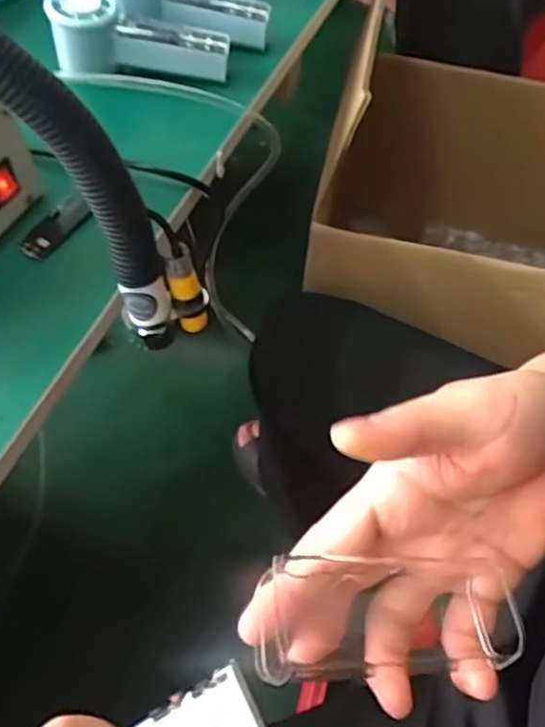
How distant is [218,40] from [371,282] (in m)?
0.308

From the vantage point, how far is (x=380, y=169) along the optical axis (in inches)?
38.15

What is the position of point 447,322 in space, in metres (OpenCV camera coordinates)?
(0.205, -0.049, 0.729)

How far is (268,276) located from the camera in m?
1.389

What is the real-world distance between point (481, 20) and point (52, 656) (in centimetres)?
122.4

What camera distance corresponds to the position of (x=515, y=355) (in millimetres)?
722

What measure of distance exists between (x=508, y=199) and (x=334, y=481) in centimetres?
60.5

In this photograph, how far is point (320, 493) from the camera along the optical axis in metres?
0.685

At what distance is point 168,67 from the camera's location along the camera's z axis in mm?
553

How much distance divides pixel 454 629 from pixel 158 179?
37.3 centimetres

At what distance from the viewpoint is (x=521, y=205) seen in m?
1.004

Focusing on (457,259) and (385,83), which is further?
(385,83)

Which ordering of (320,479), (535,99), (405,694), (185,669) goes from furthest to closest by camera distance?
(185,669)
(535,99)
(320,479)
(405,694)

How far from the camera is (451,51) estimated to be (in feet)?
3.925

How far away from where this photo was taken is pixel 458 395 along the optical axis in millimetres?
254

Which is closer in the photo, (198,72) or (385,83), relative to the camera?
(198,72)

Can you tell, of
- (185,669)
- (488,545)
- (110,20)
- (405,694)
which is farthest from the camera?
(185,669)

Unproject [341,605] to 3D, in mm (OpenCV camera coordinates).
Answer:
(29, 98, 266)

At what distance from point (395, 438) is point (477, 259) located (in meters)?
0.504

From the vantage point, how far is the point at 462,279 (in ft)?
2.300

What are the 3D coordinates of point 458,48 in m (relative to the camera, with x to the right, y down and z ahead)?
(0.367, -0.621, 1.186)

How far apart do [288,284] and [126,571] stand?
68.4 cm

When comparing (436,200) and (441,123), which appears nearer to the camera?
(441,123)
